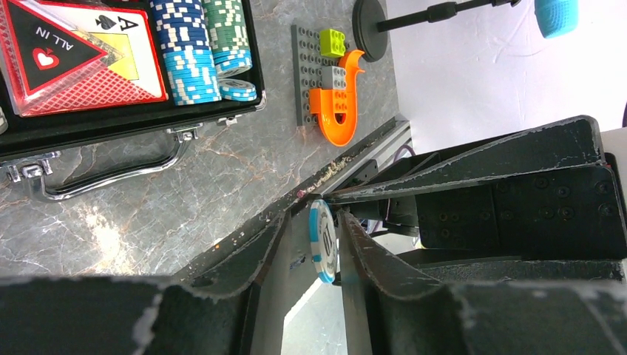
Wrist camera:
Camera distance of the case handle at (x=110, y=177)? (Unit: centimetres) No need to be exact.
24
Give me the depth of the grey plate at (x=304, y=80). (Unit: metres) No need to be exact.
0.41
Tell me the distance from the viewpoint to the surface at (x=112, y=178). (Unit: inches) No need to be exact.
9
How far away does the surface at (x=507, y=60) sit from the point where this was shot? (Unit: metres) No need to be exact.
0.58
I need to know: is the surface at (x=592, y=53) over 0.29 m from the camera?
Yes
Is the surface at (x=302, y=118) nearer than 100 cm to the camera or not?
Yes
